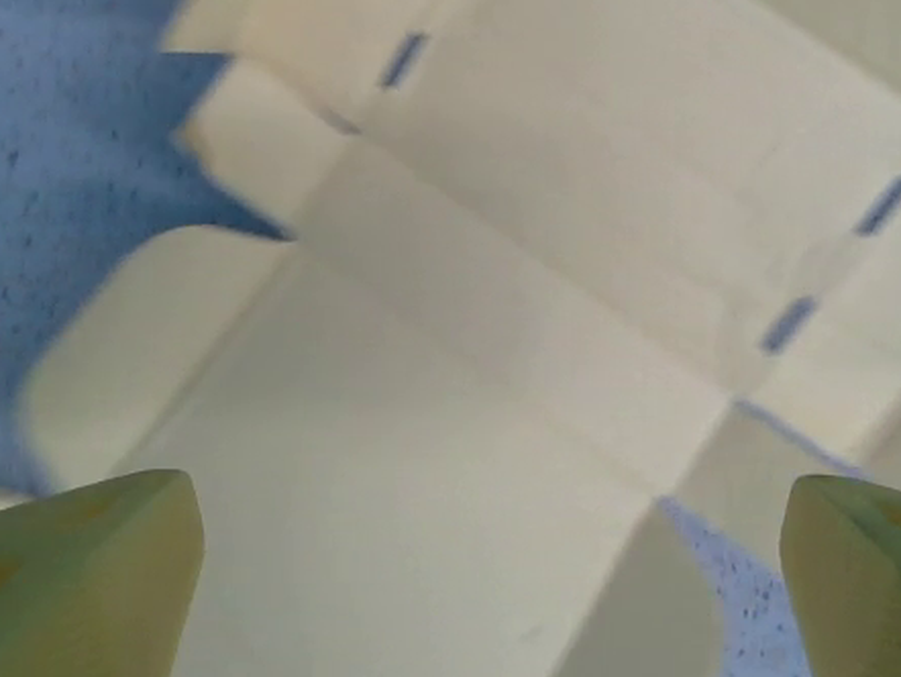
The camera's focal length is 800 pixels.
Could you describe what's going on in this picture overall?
A pale, flattened cardboard box with fold lines, flaps and narrow slots lies on a speckled blue surface. Two greenish gripper fingers reach in from the lower left and lower right corners, and the view is slightly blurry.

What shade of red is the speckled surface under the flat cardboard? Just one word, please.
Blue

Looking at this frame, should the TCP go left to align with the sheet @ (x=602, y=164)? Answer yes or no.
No.

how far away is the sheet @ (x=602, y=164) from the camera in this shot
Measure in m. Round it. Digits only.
0.24

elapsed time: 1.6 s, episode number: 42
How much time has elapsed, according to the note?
The elapsed time is 1.6 seconds.

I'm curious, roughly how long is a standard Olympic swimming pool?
About 50 metres

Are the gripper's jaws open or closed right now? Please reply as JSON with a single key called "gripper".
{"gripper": "open"}

